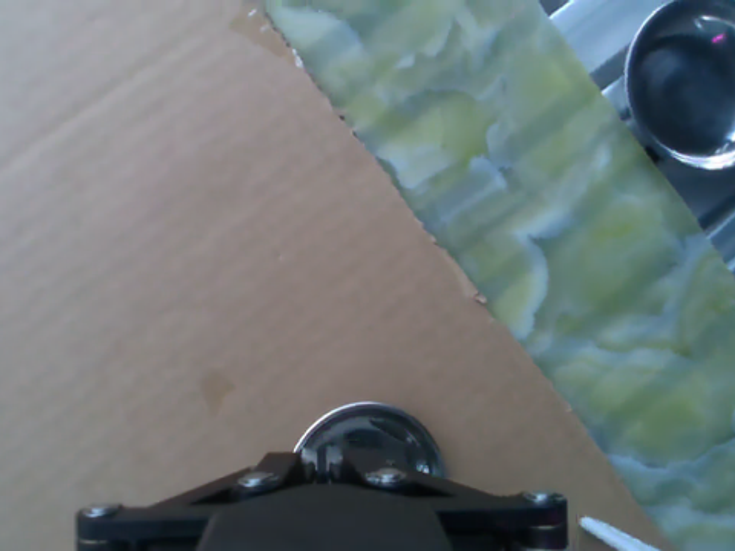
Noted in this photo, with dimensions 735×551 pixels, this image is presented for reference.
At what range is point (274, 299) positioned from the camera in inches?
11.27

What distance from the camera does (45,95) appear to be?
0.939 feet

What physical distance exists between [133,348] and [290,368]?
0.211 feet

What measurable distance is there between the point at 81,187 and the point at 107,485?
0.401ft

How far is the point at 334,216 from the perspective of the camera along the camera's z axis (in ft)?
0.961

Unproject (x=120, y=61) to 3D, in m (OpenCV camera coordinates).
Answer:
(-0.105, -0.091, 0.291)

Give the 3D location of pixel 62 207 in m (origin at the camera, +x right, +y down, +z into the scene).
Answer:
(-0.127, -0.028, 0.282)

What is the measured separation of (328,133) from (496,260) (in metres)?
0.091

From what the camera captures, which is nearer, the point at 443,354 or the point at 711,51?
the point at 443,354

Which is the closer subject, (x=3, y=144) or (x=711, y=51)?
(x=3, y=144)

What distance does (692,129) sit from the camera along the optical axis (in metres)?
0.313

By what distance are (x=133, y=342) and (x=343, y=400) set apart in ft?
0.293

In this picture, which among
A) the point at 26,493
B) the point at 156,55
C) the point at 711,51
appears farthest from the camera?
the point at 711,51

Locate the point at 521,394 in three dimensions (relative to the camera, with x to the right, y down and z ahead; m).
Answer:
(0.064, 0.049, 0.292)

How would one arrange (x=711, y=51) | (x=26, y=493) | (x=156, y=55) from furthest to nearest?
(x=711, y=51)
(x=156, y=55)
(x=26, y=493)

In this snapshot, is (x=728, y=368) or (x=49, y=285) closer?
(x=49, y=285)

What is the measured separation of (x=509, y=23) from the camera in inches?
12.32

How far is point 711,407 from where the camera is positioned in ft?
1.003

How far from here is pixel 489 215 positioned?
0.304 meters

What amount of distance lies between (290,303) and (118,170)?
0.091m

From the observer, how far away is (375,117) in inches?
11.90

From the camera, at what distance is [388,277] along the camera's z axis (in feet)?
0.958

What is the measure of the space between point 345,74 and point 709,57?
0.534ft
